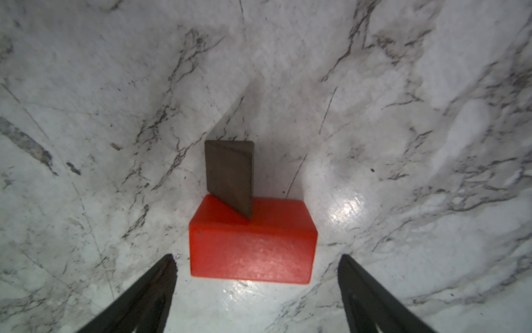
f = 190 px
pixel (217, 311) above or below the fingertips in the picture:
Below
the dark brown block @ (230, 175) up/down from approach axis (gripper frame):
Up: 40 millimetres
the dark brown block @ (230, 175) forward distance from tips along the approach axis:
17 millimetres
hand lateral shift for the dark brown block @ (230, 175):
Left: 13 millimetres
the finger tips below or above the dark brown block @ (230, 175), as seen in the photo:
Below
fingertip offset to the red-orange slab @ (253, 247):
Left: 2 millimetres, up: 12 millimetres and forward: 1 millimetre
